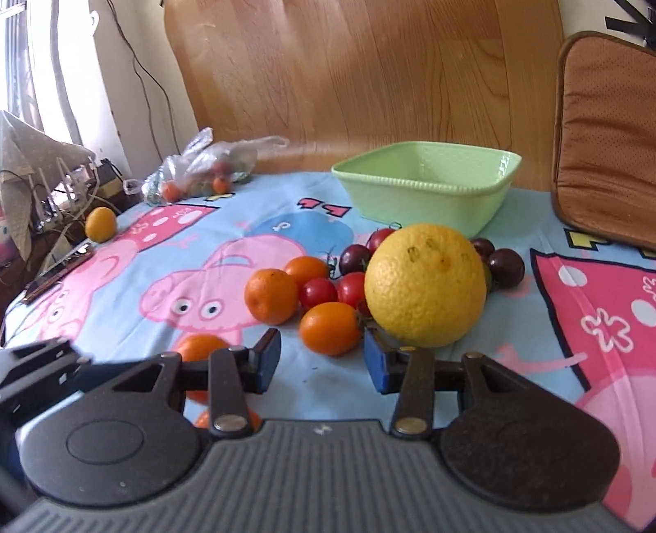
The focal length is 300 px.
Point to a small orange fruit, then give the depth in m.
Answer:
(329, 328), 0.162 m

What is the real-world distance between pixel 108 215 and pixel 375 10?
1.797ft

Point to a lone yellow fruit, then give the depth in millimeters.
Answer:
[100,224], 436 millimeters

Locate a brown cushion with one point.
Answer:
[606,130]

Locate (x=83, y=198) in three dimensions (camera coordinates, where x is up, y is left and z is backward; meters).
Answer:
(0.178, 0.658, -0.647)

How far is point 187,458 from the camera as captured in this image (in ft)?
0.141

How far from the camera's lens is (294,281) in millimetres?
201

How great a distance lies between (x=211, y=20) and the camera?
0.451 meters

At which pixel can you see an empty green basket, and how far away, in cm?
(426, 186), 22.0 cm

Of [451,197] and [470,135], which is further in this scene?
[470,135]

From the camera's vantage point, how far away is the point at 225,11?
1.395ft

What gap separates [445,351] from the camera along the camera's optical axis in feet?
0.510

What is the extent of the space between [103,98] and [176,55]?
24.2 centimetres

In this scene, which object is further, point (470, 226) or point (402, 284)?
point (470, 226)

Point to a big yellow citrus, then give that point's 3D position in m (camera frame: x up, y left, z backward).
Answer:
[426,285], at (-0.010, -0.048, -0.133)

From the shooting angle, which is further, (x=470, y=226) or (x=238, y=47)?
(x=238, y=47)

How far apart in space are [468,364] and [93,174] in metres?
0.917

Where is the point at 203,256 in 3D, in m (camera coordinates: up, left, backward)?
(0.008, 0.125, -0.312)

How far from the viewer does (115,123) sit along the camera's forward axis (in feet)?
1.993

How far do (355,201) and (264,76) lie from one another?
0.379m

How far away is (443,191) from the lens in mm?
213

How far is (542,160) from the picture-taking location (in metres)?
0.326
